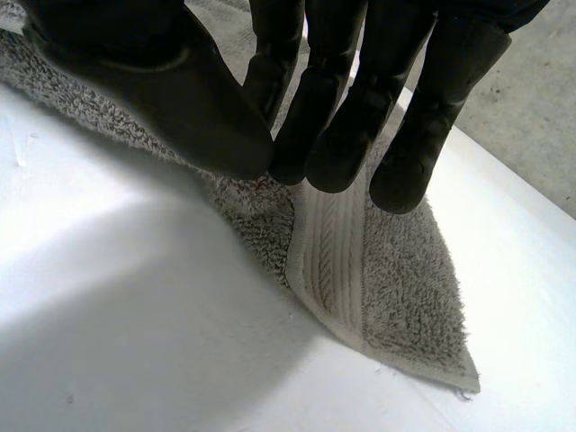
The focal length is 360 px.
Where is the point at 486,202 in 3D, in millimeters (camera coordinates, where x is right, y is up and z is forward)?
(255, 14, 445)

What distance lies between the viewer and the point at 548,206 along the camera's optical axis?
52.1cm

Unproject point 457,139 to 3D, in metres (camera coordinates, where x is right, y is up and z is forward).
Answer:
(0.274, 0.117, 0.558)

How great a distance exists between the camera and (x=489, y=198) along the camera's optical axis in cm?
45.5

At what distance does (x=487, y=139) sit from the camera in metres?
0.58

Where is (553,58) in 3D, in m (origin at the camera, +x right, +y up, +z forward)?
(0.384, 0.222, 0.503)

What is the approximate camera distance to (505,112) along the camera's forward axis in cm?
55.3

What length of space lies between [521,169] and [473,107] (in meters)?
0.12

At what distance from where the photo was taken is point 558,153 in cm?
52.9

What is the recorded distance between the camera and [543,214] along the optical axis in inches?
19.52

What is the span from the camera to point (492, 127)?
1.868 ft

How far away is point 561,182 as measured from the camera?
1.758 feet

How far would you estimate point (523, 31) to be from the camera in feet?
1.69
